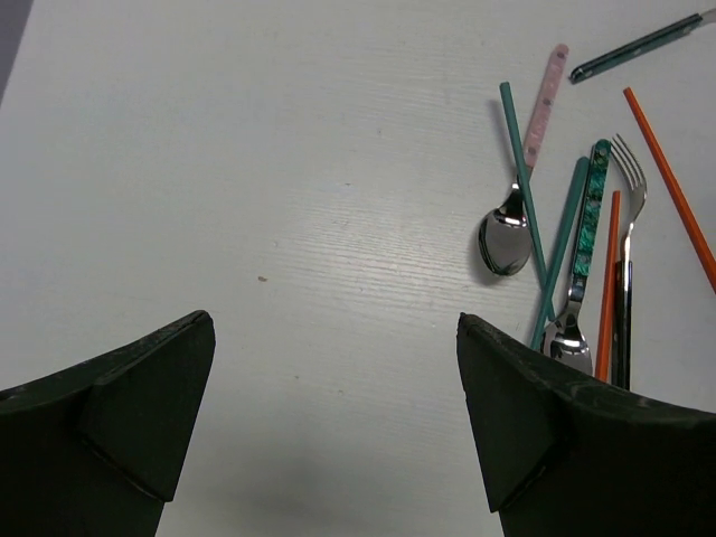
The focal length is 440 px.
[request] Tell me the sideways distance I'd have to cover to line up with the loose spoons near (506, 238).
[reply] Close to 11.9 cm right.
[request] How far must the end effector move forward until its tips are level with the loose spoons near (506, 238)?
[reply] Roughly 14.1 cm.
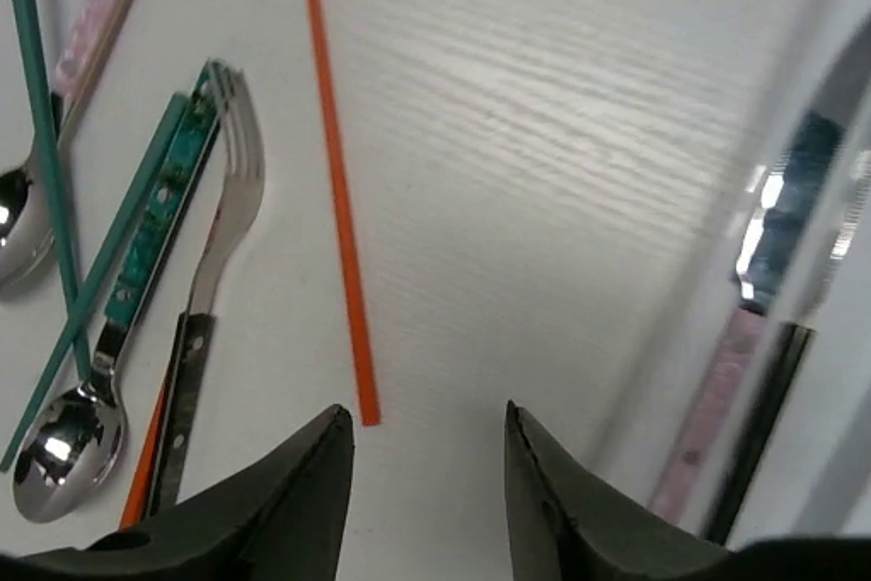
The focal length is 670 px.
[request] Tell me the sideways distance I'd have to cover to line up with the knife near (822, 132).
[reply] Close to 13.3 cm right.
[request] How far must the end effector move forward until its tips are level with the knife near (822, 132)?
[reply] Roughly 12.3 cm.
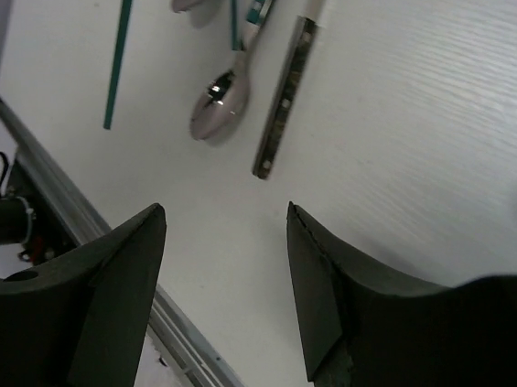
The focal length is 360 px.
[request] Tell me the sideways distance I'd have to cover to line up with the round-bowled metal spoon near (220, 106).
[reply] Close to 1.1 cm left.
[request] How far must the end effector move forward until its tips are level with the round-bowled metal spoon near (220, 106)?
[reply] Roughly 13.2 cm.
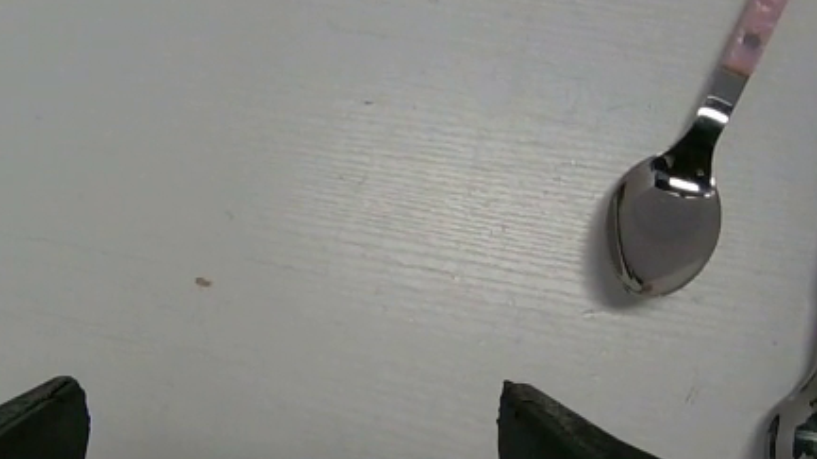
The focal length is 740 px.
[request] Tell me the sideways distance I'd have to cover to line up with the pink-handled spoon near (708, 165).
[reply] Close to 15.3 cm right.
[request] How far must the end effector move forward until its tips are level with the pink-handled spoon near (708, 165)?
[reply] Roughly 13.9 cm.
